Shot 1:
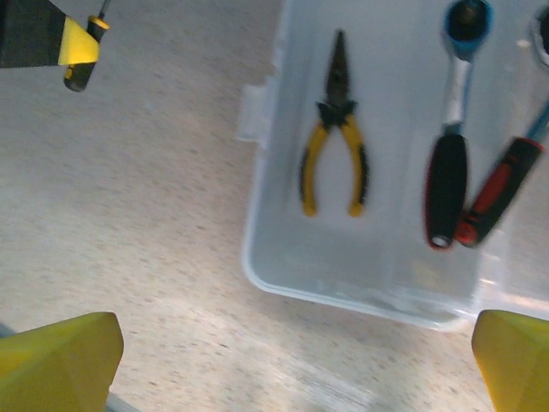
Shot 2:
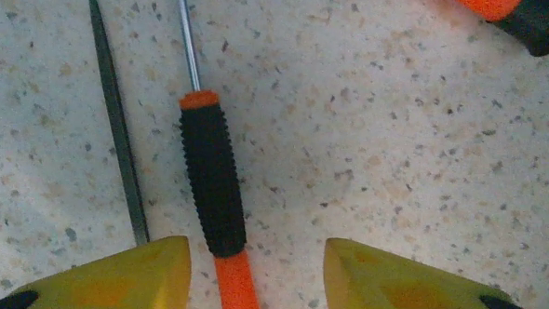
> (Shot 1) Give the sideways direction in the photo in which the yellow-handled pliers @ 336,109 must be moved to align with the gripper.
left
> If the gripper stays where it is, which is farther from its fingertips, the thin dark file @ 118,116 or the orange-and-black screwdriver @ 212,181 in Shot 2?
the thin dark file
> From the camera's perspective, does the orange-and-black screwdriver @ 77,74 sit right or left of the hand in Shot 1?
left
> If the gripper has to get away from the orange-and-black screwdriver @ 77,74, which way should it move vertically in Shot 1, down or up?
down
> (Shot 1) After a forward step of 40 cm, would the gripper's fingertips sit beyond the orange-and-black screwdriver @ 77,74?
yes
